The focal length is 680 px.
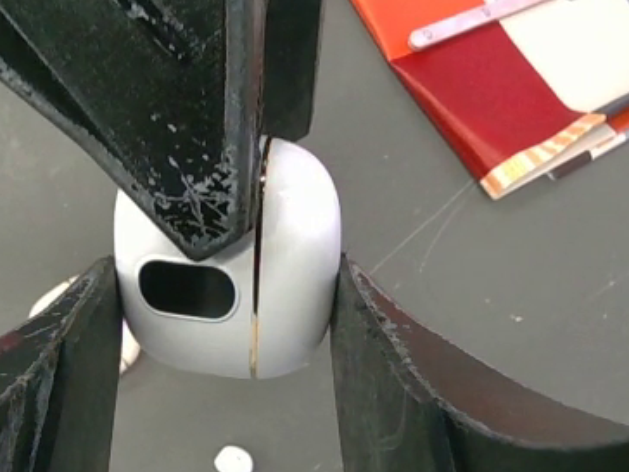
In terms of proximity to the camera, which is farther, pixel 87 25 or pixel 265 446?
pixel 265 446

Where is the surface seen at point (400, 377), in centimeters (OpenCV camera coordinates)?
(1.1, 1.8, 9.0)

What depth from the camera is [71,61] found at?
0.103m

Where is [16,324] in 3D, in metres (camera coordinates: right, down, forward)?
(-0.153, 0.045, 0.338)

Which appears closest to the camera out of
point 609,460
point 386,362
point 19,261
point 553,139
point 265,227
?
point 609,460

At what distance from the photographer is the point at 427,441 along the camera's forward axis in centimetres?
7.6

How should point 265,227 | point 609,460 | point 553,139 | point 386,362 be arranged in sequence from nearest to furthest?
point 609,460 < point 386,362 < point 265,227 < point 553,139

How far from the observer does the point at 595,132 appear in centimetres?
42.1

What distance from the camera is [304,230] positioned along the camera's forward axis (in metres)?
0.125

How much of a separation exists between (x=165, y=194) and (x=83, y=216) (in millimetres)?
266

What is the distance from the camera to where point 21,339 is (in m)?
0.097

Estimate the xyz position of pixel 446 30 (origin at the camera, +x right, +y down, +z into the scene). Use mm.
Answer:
(83, -130, 430)

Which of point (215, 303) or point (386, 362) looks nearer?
point (386, 362)

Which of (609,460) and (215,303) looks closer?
(609,460)

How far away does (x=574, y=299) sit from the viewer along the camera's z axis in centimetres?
40.9

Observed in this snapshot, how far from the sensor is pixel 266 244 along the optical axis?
0.124 meters

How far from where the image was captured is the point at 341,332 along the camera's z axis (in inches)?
5.23

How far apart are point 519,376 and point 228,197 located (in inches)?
12.45

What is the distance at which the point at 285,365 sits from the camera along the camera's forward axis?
0.139m

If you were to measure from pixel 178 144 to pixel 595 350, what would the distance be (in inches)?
13.97

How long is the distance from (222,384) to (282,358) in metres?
0.226

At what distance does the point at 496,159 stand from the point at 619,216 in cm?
9.3

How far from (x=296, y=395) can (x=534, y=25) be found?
285mm
